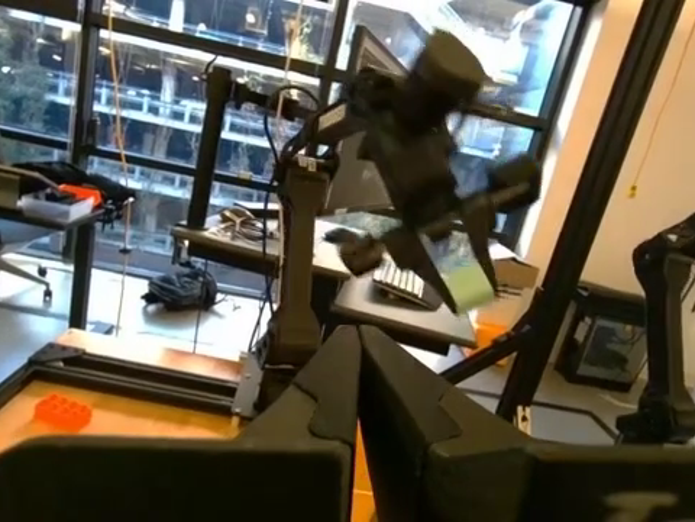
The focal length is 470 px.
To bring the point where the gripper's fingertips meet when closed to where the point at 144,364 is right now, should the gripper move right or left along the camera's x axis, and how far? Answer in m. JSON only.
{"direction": "left", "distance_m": 0.347}

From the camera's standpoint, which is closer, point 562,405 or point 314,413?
point 314,413

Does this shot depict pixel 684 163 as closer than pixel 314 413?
No

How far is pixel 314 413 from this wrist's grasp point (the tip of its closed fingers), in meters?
0.047

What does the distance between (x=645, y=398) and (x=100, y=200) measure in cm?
220.5

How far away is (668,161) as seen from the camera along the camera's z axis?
10.321 ft

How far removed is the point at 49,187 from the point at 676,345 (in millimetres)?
2114

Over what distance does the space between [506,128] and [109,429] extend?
3592 millimetres

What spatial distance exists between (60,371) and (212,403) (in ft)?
0.786

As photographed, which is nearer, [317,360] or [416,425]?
[416,425]

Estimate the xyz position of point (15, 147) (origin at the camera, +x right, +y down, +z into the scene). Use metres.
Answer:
(-2.411, -0.826, 3.201)

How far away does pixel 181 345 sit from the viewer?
2.563m

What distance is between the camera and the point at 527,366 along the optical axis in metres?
0.720

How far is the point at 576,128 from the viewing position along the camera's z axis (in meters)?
3.149

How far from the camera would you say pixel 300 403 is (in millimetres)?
67

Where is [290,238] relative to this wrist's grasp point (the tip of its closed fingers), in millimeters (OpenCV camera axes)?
(-93, -55, 616)

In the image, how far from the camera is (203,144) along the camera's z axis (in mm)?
1190

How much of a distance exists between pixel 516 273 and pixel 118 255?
112.88 inches

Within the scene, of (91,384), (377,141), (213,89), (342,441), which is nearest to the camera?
(342,441)

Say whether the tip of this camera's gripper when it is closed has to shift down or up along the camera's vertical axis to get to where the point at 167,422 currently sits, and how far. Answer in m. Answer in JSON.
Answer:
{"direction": "down", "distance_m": 0.218}

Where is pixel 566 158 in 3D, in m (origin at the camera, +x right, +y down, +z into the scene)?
(1.442, -0.676, 3.199)

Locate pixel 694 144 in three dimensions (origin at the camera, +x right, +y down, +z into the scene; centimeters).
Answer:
(222.2, -75.1, 315.7)

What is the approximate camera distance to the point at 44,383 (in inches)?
26.46

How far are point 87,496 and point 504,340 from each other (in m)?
0.733

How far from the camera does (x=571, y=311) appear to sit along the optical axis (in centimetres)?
352.2

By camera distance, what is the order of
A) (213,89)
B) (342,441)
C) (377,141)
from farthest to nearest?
(213,89) → (377,141) → (342,441)

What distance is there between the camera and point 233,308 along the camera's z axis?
3.229 m
